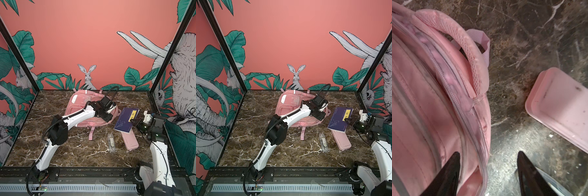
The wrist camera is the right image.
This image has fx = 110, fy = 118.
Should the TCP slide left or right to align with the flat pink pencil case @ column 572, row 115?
Right for the flat pink pencil case @ column 572, row 115.
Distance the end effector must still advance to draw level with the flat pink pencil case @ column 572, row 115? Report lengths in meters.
0.087 meters from the fingertips.
